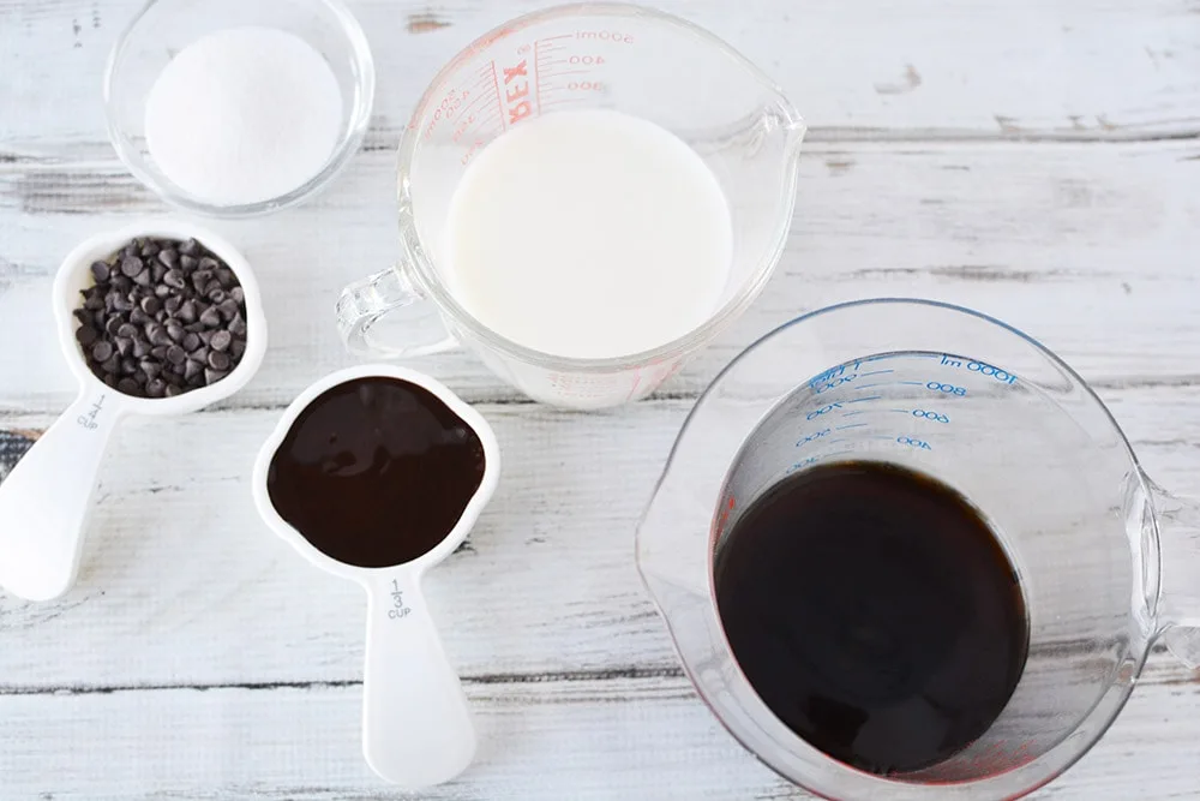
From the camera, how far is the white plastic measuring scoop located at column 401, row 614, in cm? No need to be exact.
56
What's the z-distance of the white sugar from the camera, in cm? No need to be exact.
60
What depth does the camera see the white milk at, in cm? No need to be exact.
54
